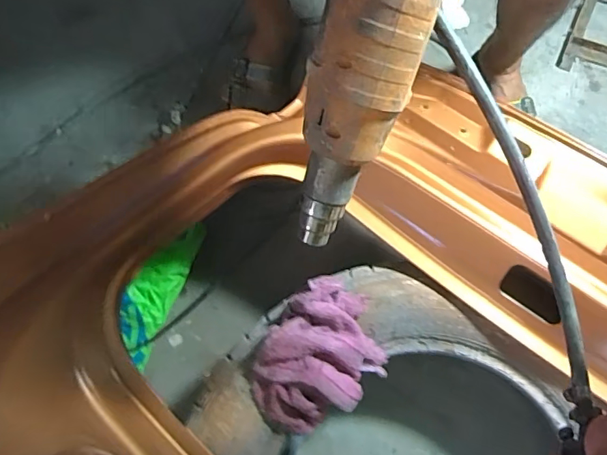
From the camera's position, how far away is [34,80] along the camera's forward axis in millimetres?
1325

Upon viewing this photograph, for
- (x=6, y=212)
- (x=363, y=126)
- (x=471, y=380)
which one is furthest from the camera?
(x=6, y=212)

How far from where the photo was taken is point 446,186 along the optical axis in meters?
0.58

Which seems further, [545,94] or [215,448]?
[545,94]

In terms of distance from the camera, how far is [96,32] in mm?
1551

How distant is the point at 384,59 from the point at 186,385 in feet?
2.23

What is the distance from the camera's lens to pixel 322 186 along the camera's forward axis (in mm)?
360

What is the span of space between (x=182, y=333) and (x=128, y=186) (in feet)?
1.06

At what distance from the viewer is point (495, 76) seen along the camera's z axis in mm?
796

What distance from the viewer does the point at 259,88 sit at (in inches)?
36.09

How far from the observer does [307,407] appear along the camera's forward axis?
1.859 feet

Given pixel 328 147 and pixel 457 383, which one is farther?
pixel 457 383

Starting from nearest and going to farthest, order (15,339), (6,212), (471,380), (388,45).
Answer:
(388,45) < (15,339) < (471,380) < (6,212)

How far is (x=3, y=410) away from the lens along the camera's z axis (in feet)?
1.67

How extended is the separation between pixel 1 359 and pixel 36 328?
40 mm

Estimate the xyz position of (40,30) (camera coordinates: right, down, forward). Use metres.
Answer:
(-0.678, -0.520, 1.464)

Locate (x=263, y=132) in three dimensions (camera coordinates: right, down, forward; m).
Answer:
(-0.044, -0.116, 0.619)

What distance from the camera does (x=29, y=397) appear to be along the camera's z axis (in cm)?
51.7

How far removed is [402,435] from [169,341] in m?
0.40

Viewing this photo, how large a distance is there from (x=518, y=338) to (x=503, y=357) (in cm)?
4.4

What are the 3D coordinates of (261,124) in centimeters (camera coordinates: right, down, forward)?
(-4.6, -12.6, 62.1)

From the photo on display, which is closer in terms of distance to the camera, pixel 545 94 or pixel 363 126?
pixel 363 126

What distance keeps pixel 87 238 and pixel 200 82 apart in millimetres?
454
